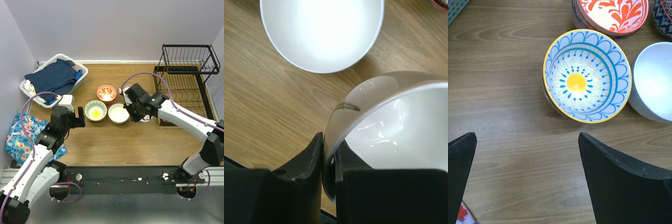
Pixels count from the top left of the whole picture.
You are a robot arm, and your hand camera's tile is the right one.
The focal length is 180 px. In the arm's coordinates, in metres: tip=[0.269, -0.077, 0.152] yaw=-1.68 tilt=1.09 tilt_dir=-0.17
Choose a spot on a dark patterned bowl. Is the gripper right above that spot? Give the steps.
Dark patterned bowl: pixel (668, 17)
Where the gripper would land: (520, 144)
Error right in the picture: about 0.228 m
Error up in the picture: about 0.195 m
Picture right, in the arm's axes = (cos(yaw), sin(yaw)) = (cos(-1.68), sin(-1.68)) = (-0.109, -0.994)
Picture up, in the arm's axes = (-sin(yaw), cos(yaw)) = (0.994, -0.109)
Move = error right * picture right + error up * picture up = 0.228 * (-0.109, -0.994) + 0.195 * (0.994, -0.109) = (0.169, -0.248) m
Target = tip + move = (0.269, -0.077) + (0.169, -0.248) = (0.438, -0.325) m
Length of the move = sqrt(0.169^2 + (-0.248)^2) = 0.300 m
Lined up (within 0.02 m)? 0.300 >= 0.02, so no
